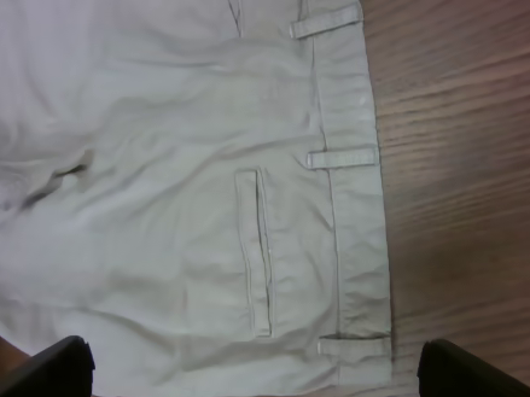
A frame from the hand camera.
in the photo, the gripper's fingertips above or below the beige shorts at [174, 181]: Below.
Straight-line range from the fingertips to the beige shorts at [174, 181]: 0.283 m.
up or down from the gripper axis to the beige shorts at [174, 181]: Down.
